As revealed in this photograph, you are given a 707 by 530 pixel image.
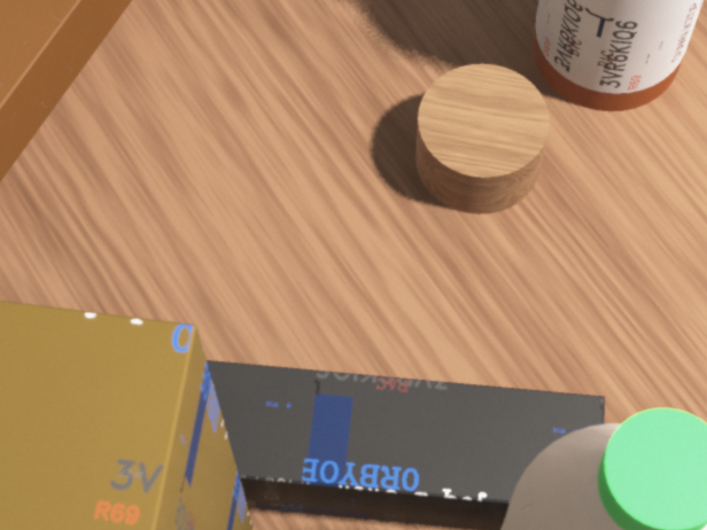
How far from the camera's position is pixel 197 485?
1.343 ft

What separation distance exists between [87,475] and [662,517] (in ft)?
0.46

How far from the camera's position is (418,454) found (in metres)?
0.52

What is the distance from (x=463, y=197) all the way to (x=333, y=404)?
4.58 inches

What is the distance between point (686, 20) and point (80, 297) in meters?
0.27

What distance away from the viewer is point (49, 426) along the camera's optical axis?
363 mm

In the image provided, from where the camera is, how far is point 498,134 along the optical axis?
59.0 centimetres

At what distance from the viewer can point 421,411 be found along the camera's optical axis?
53.1 cm

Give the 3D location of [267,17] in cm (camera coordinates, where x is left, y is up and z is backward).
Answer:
(3.8, 11.1, -65.4)

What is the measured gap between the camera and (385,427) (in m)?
0.53

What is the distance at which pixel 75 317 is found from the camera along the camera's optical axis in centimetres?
37.6

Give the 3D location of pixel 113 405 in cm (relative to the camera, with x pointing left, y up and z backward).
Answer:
(6.0, -3.5, -36.5)

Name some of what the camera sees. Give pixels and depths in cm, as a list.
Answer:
- cylinder (481,138): 58.9 cm

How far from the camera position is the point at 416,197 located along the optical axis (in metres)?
0.61

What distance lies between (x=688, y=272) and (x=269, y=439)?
19.2 centimetres
